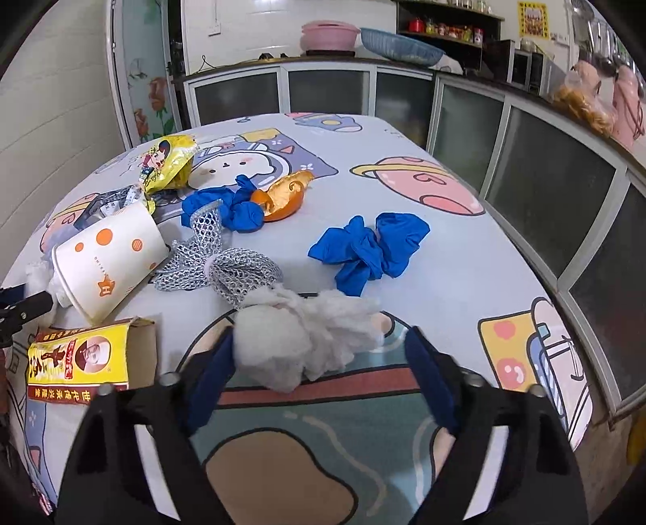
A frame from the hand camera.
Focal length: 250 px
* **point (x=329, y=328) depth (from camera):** 10.7 centimeters
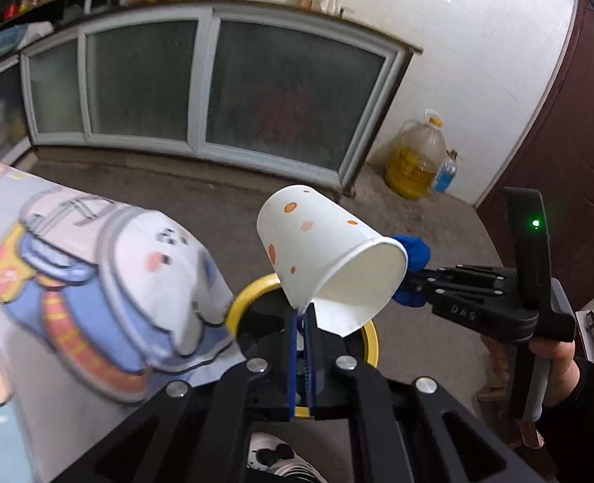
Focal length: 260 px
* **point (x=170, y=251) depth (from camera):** 18.1 centimeters
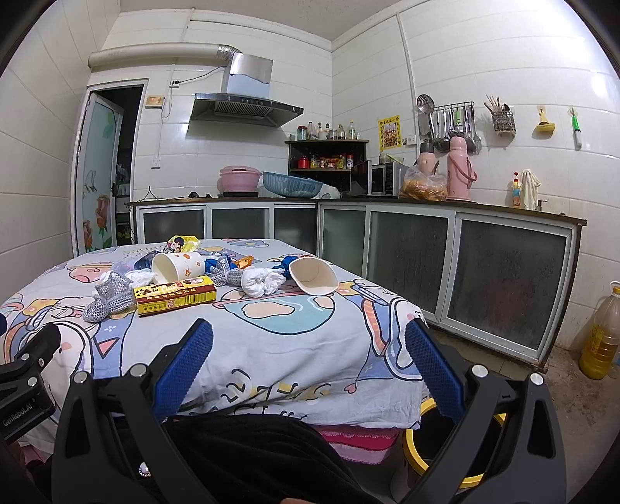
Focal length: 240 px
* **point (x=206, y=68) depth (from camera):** 162.7 centimeters
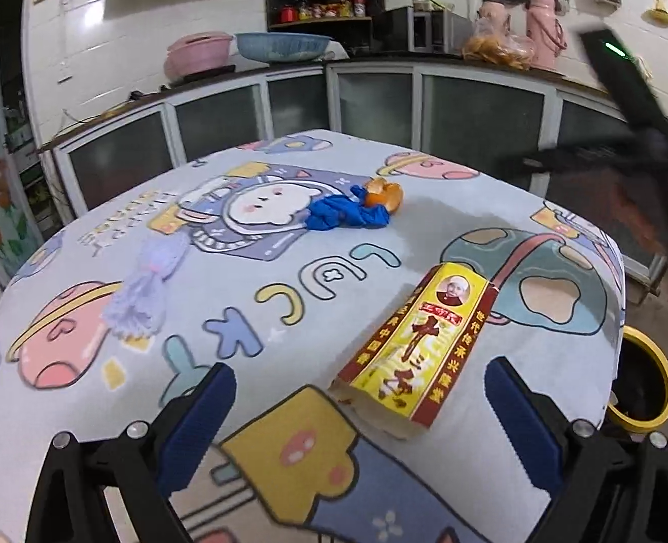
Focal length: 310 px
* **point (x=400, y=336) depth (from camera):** 17.0 centimeters
